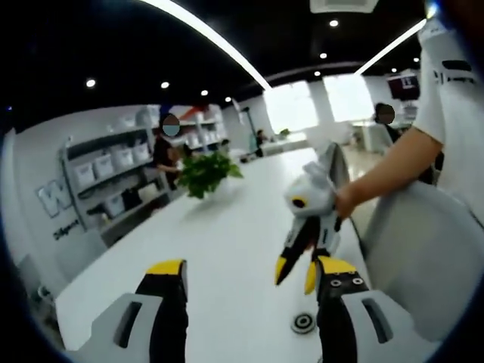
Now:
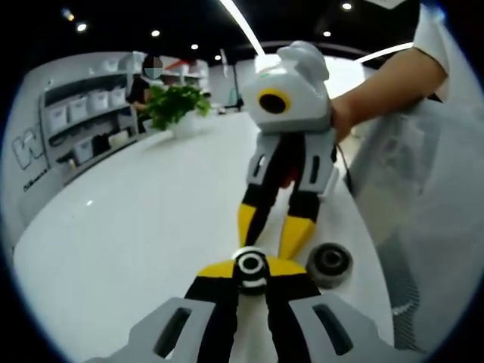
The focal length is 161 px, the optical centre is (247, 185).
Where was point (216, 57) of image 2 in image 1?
[227, 99]
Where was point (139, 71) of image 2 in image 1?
[157, 125]
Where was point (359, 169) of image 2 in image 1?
[370, 235]
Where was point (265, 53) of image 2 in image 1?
[272, 86]
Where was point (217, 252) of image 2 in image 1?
[283, 312]
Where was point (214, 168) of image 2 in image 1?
[263, 245]
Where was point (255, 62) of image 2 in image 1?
[264, 97]
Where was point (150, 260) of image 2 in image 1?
[241, 322]
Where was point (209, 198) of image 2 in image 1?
[269, 275]
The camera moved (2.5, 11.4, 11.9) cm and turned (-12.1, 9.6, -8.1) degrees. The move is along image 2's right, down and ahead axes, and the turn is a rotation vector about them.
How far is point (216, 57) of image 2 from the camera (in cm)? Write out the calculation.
Match in image 1: (227, 99)
Lens distortion: too large to triangulate
Estimated depth: about 372.6 cm
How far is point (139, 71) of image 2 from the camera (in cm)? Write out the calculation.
Match in image 1: (157, 125)
Lens distortion: too large to triangulate
Estimated depth: about 158.5 cm
